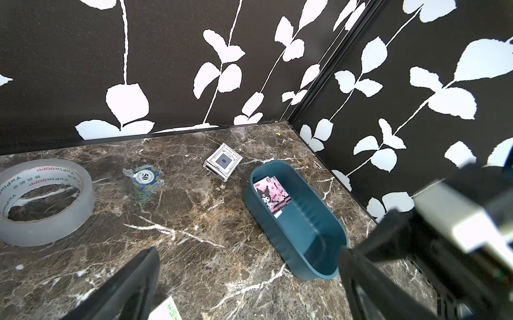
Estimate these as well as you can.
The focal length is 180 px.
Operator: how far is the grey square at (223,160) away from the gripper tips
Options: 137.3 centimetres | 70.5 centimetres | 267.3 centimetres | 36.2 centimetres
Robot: 36.2 centimetres
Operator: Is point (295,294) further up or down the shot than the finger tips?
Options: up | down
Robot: down
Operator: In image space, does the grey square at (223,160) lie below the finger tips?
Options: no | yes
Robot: no
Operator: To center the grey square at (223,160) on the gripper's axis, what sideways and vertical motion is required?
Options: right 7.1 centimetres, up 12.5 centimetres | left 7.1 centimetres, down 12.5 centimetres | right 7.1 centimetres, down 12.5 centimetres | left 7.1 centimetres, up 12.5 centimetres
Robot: left 7.1 centimetres, down 12.5 centimetres
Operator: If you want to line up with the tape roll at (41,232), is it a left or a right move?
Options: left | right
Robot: left
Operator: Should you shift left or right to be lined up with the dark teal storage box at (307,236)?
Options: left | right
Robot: right
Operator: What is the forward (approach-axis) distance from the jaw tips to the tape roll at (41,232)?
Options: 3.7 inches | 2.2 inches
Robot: 3.7 inches
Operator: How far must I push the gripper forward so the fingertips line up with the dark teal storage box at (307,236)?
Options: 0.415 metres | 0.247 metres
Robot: 0.247 metres
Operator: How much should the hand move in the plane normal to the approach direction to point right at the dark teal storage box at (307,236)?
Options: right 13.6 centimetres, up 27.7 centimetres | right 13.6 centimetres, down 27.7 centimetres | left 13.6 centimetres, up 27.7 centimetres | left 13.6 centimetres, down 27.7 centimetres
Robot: right 13.6 centimetres, down 27.7 centimetres
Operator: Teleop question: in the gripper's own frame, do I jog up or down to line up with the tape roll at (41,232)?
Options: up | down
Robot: down
